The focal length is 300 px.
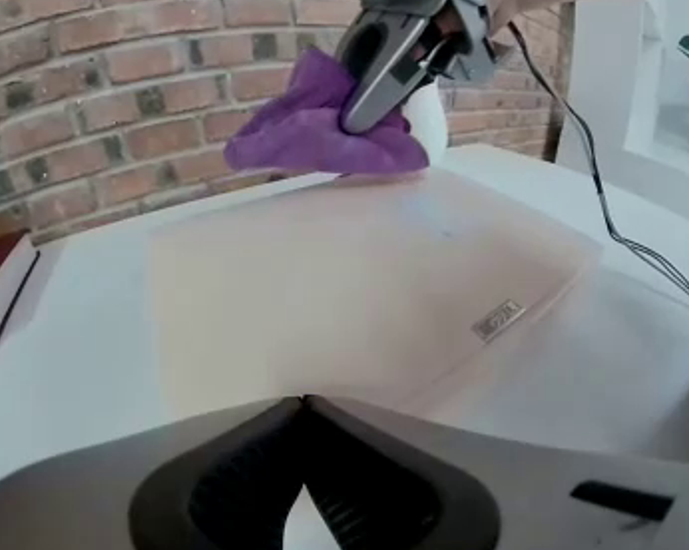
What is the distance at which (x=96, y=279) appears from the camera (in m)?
0.280

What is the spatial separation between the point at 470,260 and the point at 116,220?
1.681ft

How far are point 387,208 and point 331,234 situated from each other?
0.065m

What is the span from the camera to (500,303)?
0.546 ft

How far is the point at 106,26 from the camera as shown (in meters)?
0.263

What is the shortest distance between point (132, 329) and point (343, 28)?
0.589 m

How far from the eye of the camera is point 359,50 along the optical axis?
227 mm

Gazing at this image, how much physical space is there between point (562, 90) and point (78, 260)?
162.7cm

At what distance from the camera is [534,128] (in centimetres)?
101.6

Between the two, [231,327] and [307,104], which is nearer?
[231,327]

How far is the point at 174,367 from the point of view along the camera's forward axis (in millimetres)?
134

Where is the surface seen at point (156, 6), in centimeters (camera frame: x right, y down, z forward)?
(-26.0, -38.7, 28.7)

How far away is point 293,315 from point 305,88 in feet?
0.557

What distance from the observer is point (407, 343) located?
144 millimetres

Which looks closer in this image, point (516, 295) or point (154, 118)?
point (516, 295)

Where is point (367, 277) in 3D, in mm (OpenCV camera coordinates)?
(14, 2, 181)

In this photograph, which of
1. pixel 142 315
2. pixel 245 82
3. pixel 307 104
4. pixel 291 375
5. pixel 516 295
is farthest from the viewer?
pixel 245 82

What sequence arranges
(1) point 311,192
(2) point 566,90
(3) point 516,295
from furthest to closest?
1. (2) point 566,90
2. (1) point 311,192
3. (3) point 516,295

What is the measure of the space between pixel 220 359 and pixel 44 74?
0.485 meters

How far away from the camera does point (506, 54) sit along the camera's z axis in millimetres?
228

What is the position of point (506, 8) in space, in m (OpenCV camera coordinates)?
(0.145, -0.219, 0.189)

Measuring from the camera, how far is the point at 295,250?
20.7 centimetres

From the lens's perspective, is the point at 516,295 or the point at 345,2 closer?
the point at 516,295
